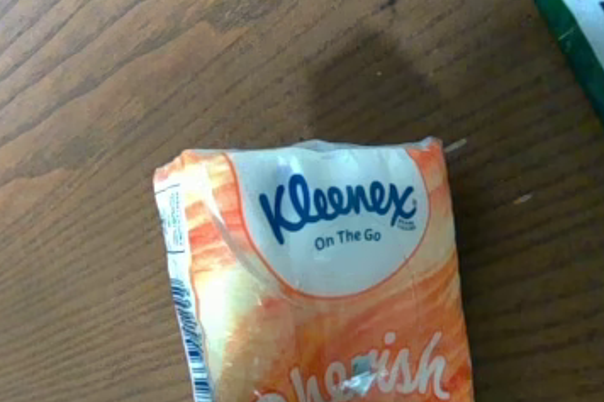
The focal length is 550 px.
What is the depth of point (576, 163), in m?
0.10
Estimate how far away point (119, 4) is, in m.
0.17
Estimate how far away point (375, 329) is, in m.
0.09
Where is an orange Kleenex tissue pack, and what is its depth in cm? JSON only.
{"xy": [309, 224], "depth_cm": 8.7}
